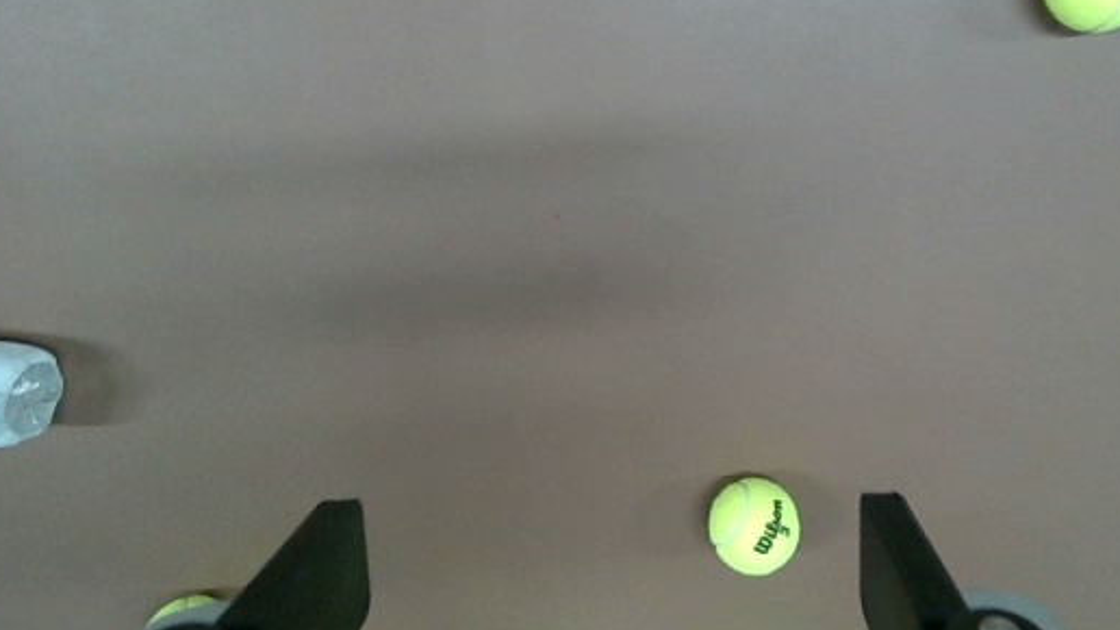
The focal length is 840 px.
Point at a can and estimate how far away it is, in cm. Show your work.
Position in the image: (9, 396)
Edges: (17, 342), (17, 442)
Apparent size = 442 - 342 = 100 px
True size ~ 7.4 cm
Distance = focal length * true size / apparent size = 840 * 7.4 / 100 = 62.2 cm
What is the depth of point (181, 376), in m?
0.659
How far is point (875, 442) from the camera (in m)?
0.654
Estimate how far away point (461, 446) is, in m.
0.665
